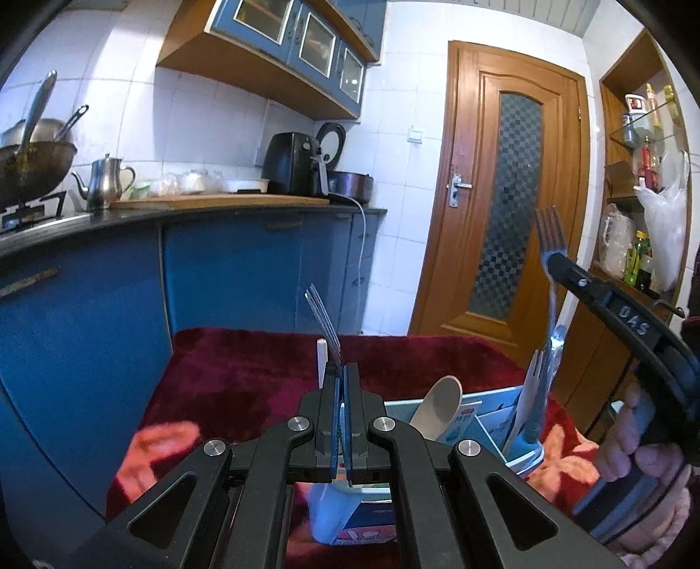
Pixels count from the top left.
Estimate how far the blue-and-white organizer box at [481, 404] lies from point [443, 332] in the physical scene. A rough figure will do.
It comes to 1382 mm.
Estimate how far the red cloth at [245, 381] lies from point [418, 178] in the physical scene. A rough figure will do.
It comes to 1358 mm.
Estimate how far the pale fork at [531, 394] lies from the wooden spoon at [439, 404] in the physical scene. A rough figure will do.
It comes to 106 mm.
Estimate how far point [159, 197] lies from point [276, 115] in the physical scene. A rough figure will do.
It comes to 877 mm.
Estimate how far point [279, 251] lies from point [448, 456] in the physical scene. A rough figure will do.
It comes to 718 mm.
